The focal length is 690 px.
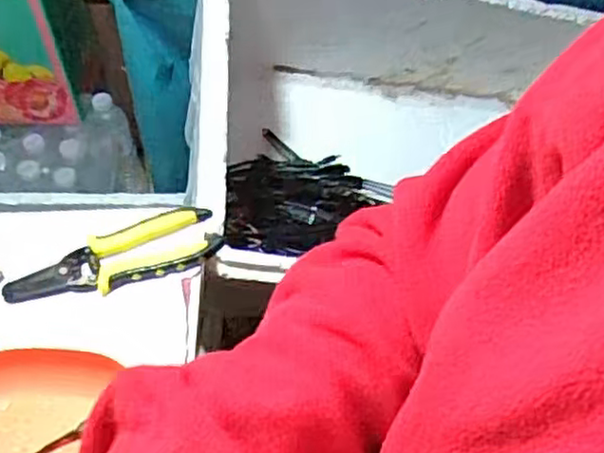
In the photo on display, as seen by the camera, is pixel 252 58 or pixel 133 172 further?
pixel 133 172

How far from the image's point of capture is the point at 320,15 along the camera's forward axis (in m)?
0.75

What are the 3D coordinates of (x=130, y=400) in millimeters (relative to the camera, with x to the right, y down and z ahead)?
(-75, 76, 298)

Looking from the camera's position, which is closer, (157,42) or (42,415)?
(42,415)

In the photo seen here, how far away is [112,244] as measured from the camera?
21.82 inches

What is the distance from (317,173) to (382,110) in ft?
0.59

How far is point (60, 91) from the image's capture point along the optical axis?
1.04m

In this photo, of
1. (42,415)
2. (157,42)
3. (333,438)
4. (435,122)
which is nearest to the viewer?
(333,438)

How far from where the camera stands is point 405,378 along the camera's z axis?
34.3cm

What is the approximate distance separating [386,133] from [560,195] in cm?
70.6

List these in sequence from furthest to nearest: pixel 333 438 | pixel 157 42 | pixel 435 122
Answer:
pixel 435 122, pixel 157 42, pixel 333 438

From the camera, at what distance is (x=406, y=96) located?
914 mm

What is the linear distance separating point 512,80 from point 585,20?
0.386 ft

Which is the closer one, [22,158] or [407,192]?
[407,192]

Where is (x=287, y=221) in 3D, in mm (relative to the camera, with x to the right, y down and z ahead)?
(-16, -5, 734)

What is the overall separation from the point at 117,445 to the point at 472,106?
0.75 m

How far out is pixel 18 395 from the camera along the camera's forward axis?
1.521 feet

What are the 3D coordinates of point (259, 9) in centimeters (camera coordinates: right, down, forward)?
(-4.4, -22.3, 72.0)

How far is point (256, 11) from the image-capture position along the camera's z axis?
2.357 feet

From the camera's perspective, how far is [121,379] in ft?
1.00

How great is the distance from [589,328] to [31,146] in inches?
38.50

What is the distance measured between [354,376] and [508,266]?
107 millimetres

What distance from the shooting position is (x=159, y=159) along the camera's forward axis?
3.185ft
